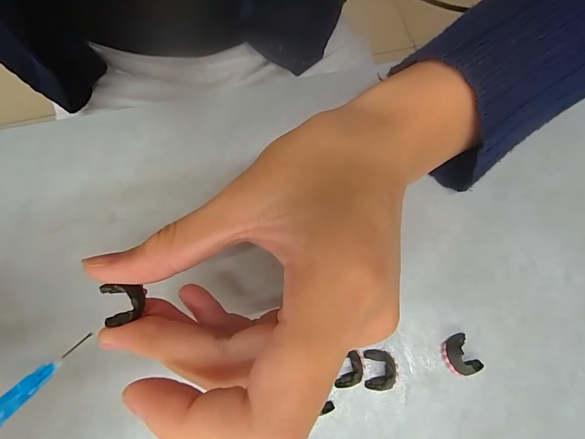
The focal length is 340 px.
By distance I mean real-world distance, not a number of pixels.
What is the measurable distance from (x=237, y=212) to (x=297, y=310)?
0.042 meters

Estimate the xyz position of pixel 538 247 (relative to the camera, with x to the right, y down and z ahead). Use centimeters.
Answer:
(11.6, 1.3, 16.4)

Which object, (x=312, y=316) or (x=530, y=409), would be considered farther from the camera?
(x=530, y=409)

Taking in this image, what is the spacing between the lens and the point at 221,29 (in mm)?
562

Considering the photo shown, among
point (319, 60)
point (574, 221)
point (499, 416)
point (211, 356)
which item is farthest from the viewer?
point (319, 60)

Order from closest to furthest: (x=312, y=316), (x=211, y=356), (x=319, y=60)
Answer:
(x=312, y=316) < (x=211, y=356) < (x=319, y=60)

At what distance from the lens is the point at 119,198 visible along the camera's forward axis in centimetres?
16.3

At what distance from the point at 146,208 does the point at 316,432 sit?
125 mm

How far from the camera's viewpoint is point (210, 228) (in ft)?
0.362

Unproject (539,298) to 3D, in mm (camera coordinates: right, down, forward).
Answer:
(112, 36, 158)

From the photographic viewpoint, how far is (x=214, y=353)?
0.101 m

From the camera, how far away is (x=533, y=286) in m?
0.158

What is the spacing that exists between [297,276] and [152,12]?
0.614 m

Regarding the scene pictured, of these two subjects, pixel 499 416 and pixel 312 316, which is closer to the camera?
pixel 312 316

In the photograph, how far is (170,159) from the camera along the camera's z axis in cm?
17.1

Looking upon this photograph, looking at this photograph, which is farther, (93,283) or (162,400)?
(93,283)

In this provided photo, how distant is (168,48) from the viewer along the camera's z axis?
22.25 inches

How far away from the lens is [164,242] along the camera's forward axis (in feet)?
0.357

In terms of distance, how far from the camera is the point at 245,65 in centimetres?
35.5

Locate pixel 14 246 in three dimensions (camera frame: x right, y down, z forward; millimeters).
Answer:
(-130, 13, 154)

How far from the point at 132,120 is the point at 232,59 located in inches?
8.30

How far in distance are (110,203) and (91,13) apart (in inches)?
20.21

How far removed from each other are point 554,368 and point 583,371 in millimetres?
12
